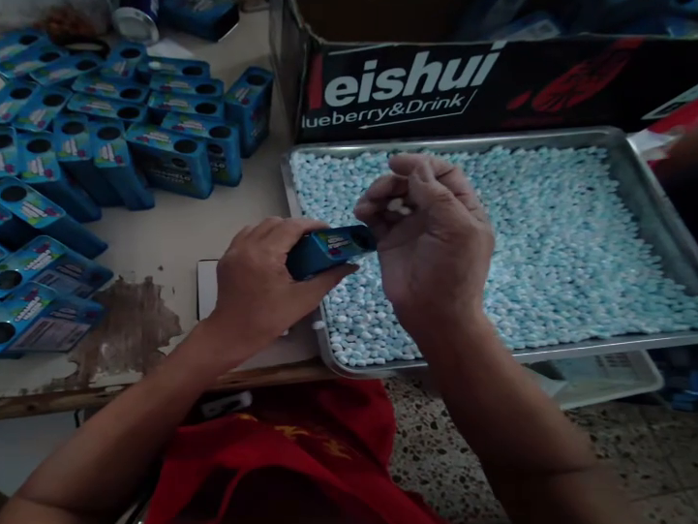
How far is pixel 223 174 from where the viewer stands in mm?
394

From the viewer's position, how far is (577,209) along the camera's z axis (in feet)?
1.761

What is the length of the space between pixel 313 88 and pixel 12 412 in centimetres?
54.7

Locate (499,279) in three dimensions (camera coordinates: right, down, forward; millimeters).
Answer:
(178, 31, 434)

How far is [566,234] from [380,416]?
408 millimetres

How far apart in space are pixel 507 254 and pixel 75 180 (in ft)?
1.722

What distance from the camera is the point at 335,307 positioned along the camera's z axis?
0.354 meters

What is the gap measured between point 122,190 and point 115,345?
23.3 centimetres

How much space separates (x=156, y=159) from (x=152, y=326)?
248mm

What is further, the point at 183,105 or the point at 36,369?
the point at 183,105

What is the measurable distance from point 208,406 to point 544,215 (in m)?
0.570

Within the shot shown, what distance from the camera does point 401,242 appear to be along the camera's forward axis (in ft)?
0.831

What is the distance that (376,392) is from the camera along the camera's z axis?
44.5 centimetres

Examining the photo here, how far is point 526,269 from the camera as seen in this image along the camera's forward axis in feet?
1.506

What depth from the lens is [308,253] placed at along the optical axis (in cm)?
23.7

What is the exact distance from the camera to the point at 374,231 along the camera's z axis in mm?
282

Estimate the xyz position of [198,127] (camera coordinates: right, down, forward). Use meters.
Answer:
(-0.165, -0.194, 0.338)

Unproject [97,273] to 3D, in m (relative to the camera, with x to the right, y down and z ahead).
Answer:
(-0.277, 0.013, 0.294)

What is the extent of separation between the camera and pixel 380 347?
13.71 inches
